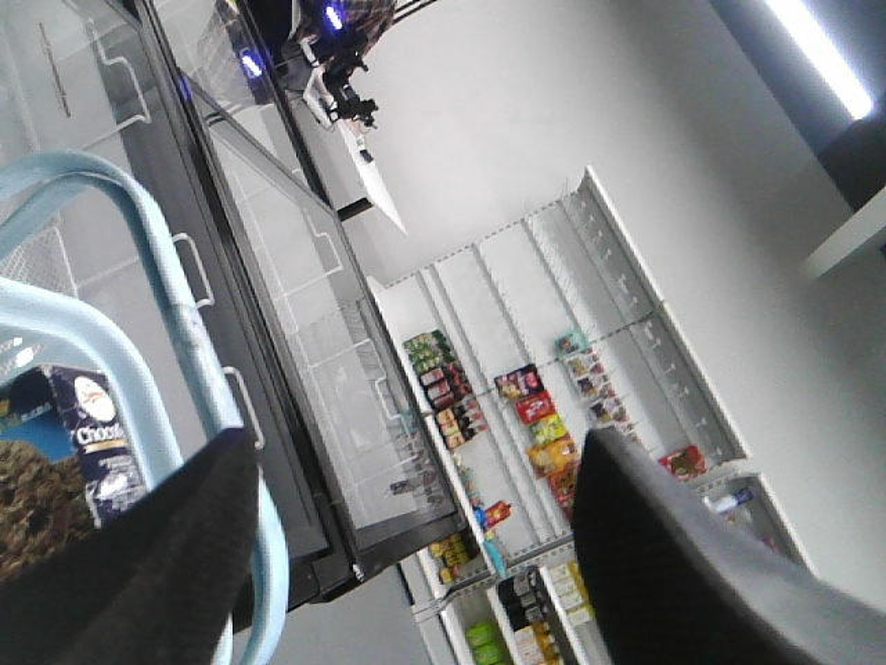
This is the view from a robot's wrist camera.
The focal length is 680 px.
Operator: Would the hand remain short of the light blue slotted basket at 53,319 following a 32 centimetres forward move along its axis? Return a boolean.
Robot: False
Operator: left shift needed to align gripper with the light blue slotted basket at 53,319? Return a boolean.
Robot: True
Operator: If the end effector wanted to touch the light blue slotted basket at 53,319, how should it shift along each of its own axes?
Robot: 17.2 centimetres to the left / 5.4 centimetres down / 20.0 centimetres forward
